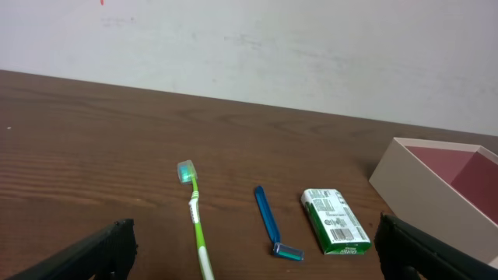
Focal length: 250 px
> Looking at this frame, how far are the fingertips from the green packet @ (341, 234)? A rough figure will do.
232 millimetres.
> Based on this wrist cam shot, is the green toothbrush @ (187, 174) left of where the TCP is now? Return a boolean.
True
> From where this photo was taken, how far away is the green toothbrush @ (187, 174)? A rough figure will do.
345 millimetres.
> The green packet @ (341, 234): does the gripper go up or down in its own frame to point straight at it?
Down.
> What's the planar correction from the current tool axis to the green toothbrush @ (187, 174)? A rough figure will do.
86 millimetres left and 121 millimetres down.
